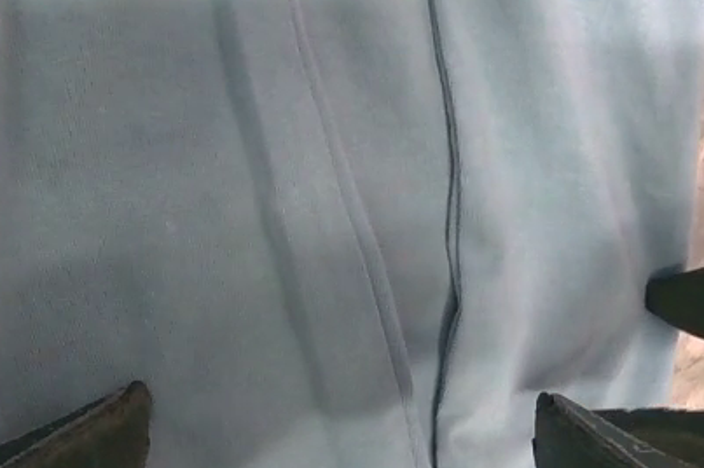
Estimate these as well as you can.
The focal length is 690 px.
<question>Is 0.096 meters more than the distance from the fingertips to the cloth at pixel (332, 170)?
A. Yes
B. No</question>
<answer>A. Yes</answer>
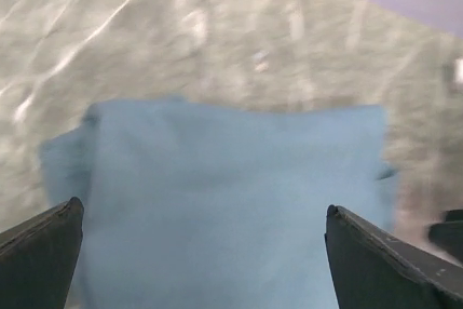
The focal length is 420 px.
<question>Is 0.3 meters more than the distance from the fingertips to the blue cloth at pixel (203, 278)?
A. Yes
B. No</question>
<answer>A. Yes</answer>
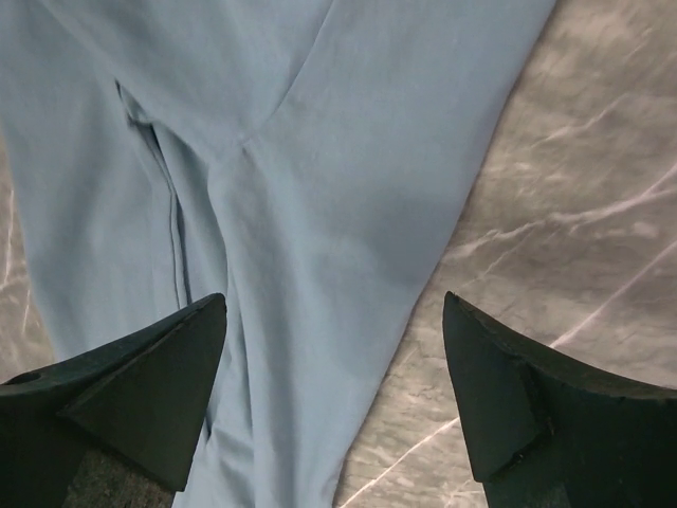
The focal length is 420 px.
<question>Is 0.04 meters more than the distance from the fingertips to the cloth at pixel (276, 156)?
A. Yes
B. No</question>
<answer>B. No</answer>
